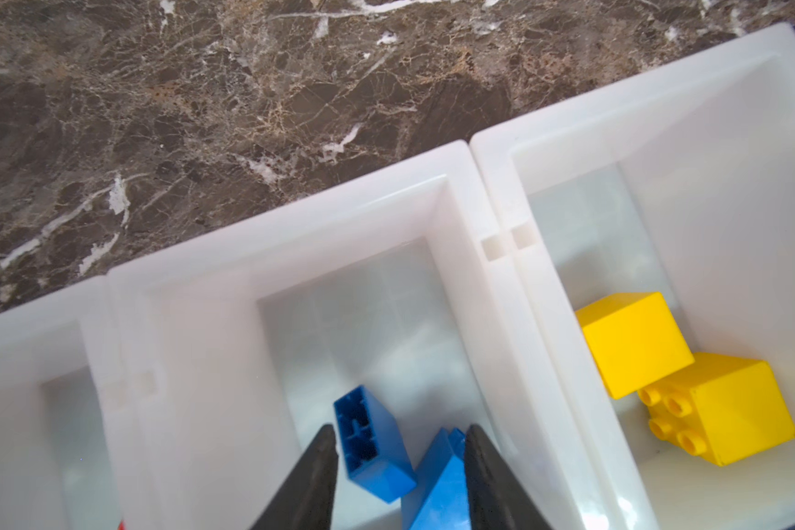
which way from the jaws is the yellow brick at <718, 409> in the image, right or left?
Answer: Right.
State whether the blue lego at <375, 454> lies to the right or left of the yellow brick at <718, 409> as seen in the image.
Answer: Left.
